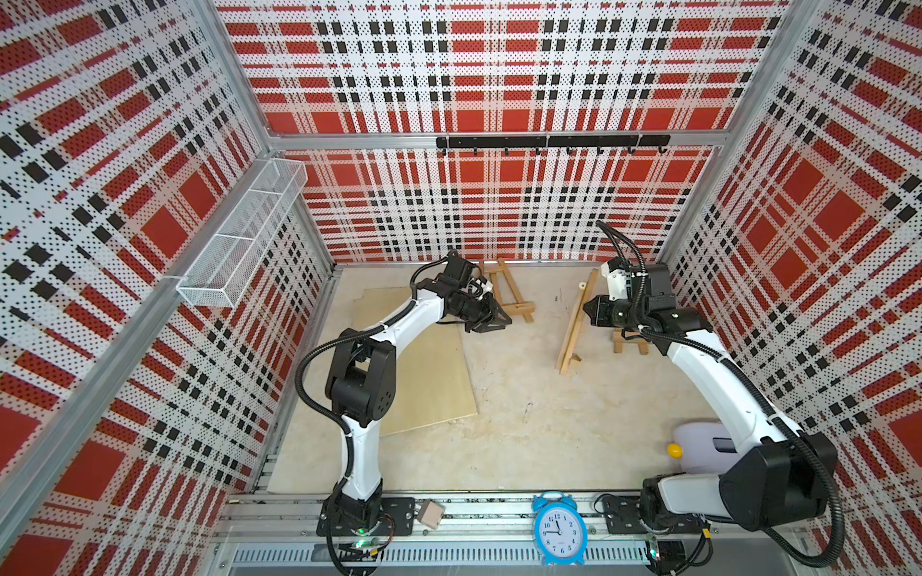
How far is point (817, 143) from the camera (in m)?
0.697
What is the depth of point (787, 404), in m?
0.770
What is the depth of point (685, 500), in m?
0.589
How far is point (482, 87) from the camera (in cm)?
83.1
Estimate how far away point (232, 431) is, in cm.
79.3
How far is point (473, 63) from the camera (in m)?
0.790
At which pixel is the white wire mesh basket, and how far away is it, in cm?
(216, 276), 69.5 cm
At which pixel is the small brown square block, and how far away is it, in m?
(430, 514), 0.737 m
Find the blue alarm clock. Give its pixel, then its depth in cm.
(562, 536), 70.3 cm
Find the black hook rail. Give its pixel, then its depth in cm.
(474, 141), 89.8 cm
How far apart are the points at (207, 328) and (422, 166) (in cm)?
64.7
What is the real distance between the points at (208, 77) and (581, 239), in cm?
107.9
